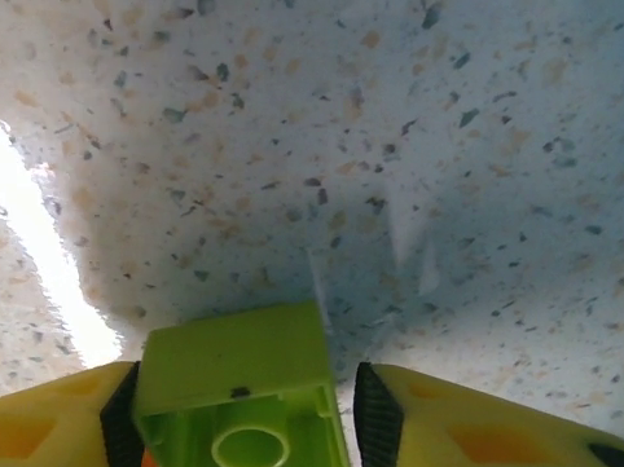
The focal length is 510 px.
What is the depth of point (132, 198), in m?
0.09
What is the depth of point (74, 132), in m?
0.08
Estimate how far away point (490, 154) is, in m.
0.08
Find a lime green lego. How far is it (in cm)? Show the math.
Location: (231, 362)
Endpoints: (142, 439), (336, 399)
Size in pixels = sqrt((336 - 142)**2 + (439 - 399)**2) = 198 px
Actual size ~ 3.1 cm
Depth = focal length * actual size / size in pixels = 510 * 3.1 / 198 = 8.0 cm
